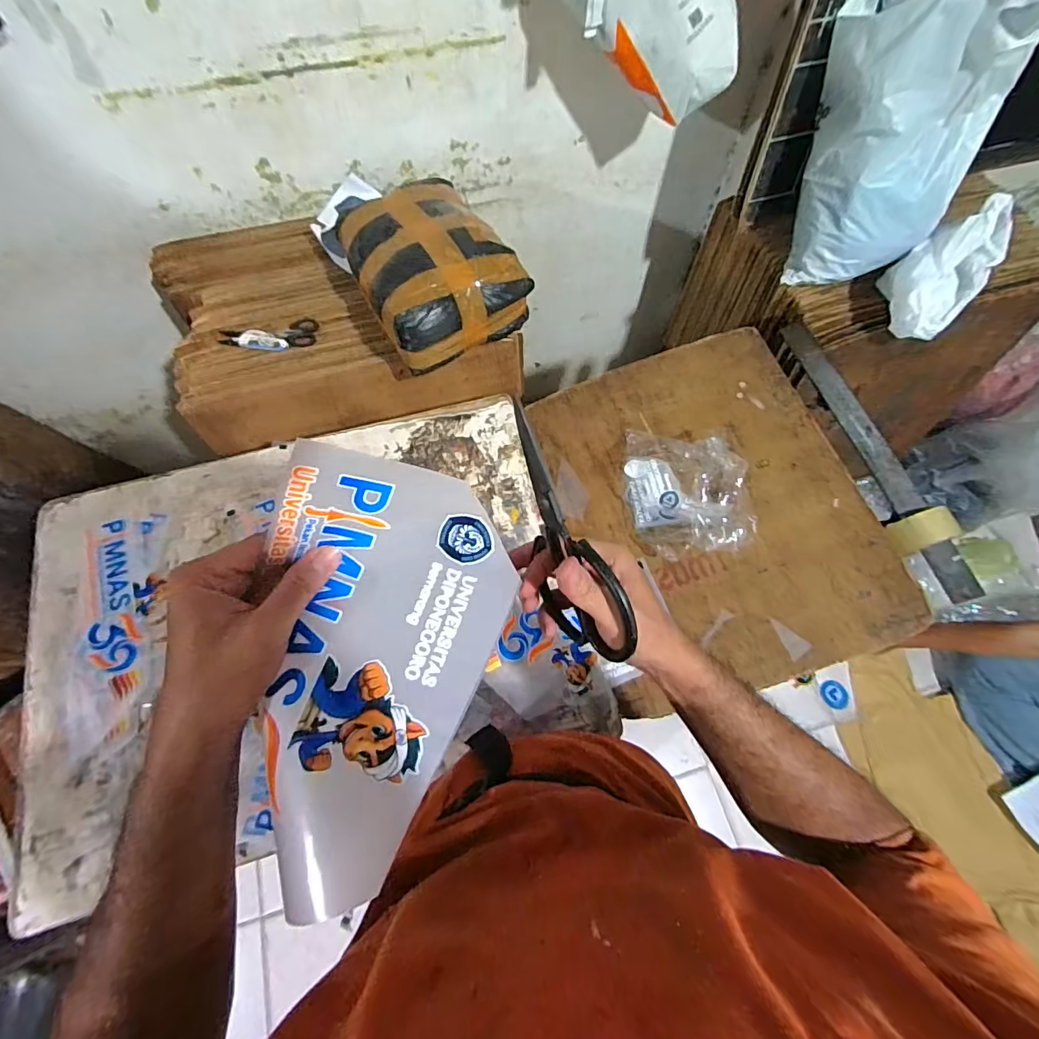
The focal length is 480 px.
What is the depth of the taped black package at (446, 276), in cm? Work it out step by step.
Edges: (394, 188), (483, 345)
True size ≈ 29.9 cm
Size in pixels = √((483 - 394)² + (345 - 188)²) = 180 px
Depth = focal length × true size / size in pixels = 480 × 29.9 / 180 = 79.7 cm
